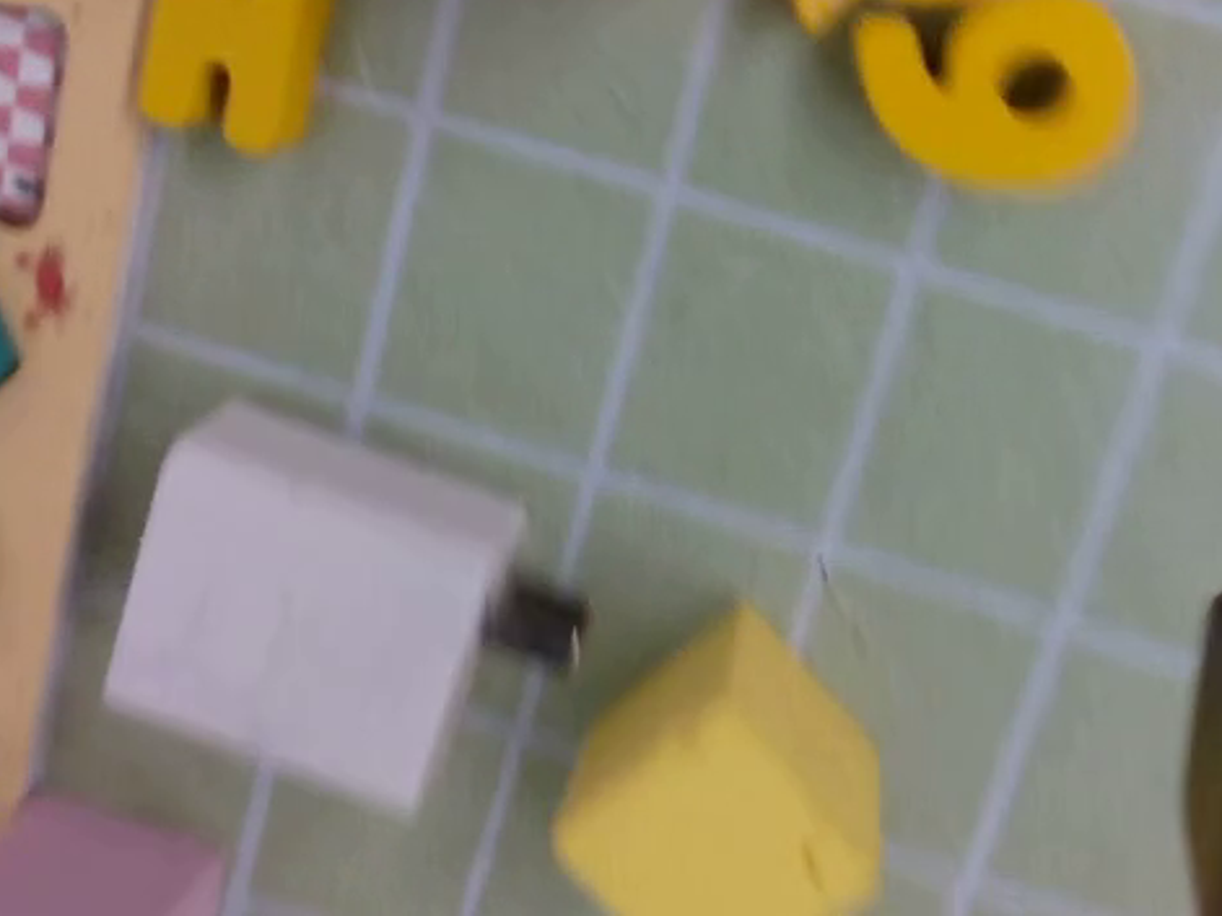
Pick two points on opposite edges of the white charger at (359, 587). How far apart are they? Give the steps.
Real size: about 5.1 cm
Endpoints: (290, 772), (406, 463)
Size in pixels = sqrt((406 - 290)^2 + (772 - 463)^2) = 330 px
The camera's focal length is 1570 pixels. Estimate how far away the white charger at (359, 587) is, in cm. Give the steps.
Distance = focal length * real size / size in pixels = 1570 * 5.1 / 330 = 24.3 cm
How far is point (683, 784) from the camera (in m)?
0.225
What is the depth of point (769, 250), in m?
0.242
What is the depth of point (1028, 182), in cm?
22.5
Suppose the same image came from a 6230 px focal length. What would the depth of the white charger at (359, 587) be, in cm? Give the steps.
Distance = focal length * real size / size in pixels = 6230 * 5.1 / 330 = 96.3 cm
